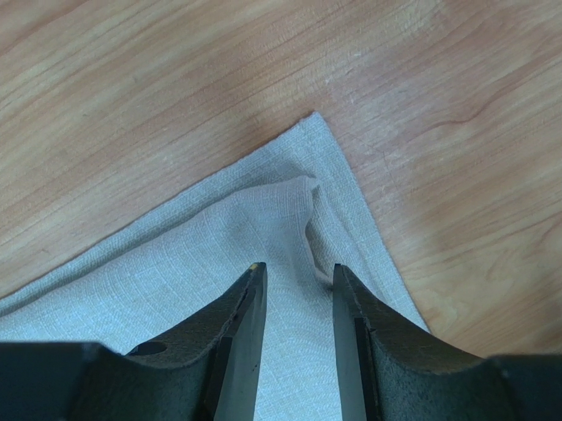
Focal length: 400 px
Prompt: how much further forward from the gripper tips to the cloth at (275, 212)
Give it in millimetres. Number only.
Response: 25

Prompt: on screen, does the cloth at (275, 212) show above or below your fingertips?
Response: above

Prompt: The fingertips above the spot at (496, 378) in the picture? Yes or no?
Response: yes

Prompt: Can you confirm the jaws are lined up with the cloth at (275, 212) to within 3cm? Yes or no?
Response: yes

